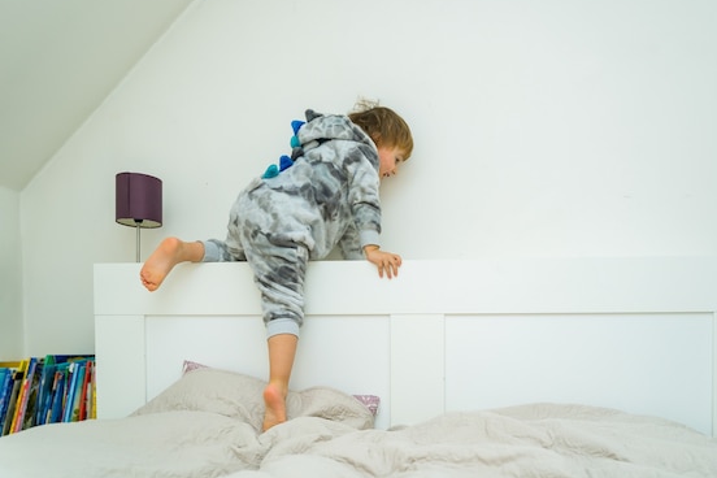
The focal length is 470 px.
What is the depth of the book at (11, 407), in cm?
127.9
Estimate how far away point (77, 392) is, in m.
1.303
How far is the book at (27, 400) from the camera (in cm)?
128.8
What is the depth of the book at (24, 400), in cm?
127.8
